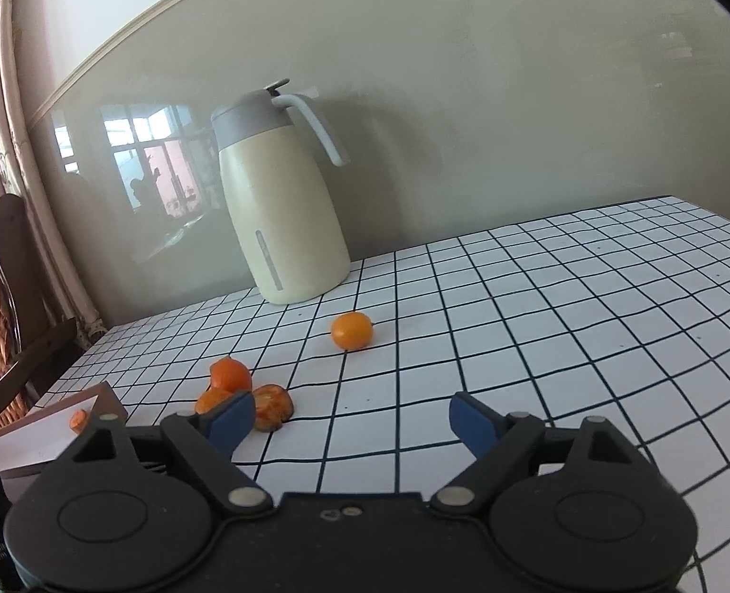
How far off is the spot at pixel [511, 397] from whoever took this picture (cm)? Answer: The spot at pixel [511, 397] sits about 20.6 centimetres away.
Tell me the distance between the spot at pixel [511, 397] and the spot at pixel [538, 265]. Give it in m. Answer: Around 0.199 metres.
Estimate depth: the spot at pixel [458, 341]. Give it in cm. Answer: 27.9 centimetres from the camera.
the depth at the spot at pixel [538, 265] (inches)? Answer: Its depth is about 13.8 inches.
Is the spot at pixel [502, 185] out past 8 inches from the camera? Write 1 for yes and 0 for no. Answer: 1
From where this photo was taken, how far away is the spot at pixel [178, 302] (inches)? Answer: That's 24.4 inches.
